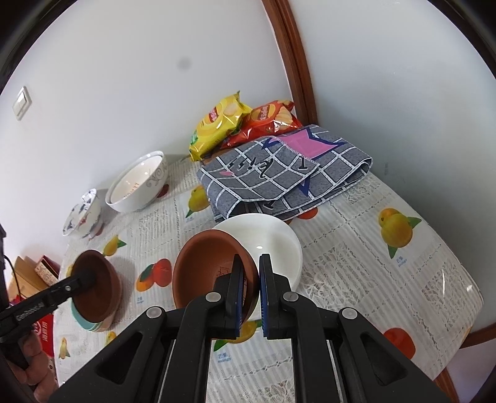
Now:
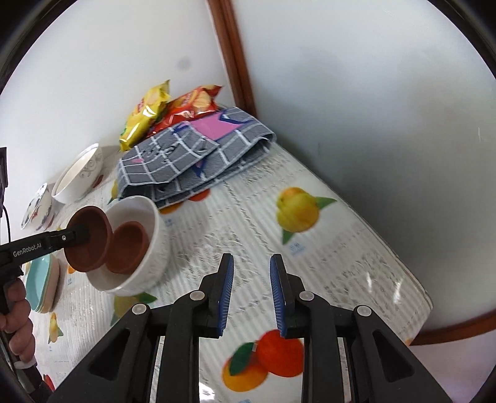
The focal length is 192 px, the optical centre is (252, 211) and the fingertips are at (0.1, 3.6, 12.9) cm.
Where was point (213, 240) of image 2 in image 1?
[333, 257]
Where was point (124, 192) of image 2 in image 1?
[234, 207]
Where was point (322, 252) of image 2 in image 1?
[418, 263]
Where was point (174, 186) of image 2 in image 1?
[282, 204]
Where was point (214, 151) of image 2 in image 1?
[316, 171]
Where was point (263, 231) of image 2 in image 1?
[373, 247]
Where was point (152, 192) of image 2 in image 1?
[259, 209]
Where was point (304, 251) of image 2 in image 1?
[406, 263]
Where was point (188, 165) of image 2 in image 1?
[295, 183]
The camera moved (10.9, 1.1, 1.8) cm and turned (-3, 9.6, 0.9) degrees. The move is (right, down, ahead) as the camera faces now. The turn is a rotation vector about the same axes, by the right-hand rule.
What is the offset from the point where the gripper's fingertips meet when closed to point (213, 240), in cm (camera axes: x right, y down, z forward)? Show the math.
Same point in image 1: (333, 257)
Lens distortion: too large to triangulate
Estimated depth ≈ 21.8 cm
Right of the camera = (x - centre x) · depth / focal length = (213 - 252) · 21.8 / 192 = -4.4 cm
Down from the camera = (y - centre y) · depth / focal length = (240 - 211) · 21.8 / 192 = 3.3 cm
From the fingertips = (right, down, depth) - fingertips = (-4.4, 3.3, 21.8) - (0.1, 3.6, 12.9) = (-4.5, -0.3, 8.9) cm
Between the fingers? no
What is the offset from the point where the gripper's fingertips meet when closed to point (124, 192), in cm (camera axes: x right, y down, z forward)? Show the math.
Same point in image 1: (234, 207)
Lens distortion: too large to triangulate
Estimated depth ≈ 21.3 cm
Right of the camera ≈ -17.1 cm
Down from the camera ≈ -2.5 cm
From the fingertips = (right, down, depth) - fingertips = (-17.1, -2.5, 21.3) - (0.1, 3.6, 12.9) = (-17.2, -6.1, 8.4) cm
Between the fingers? no
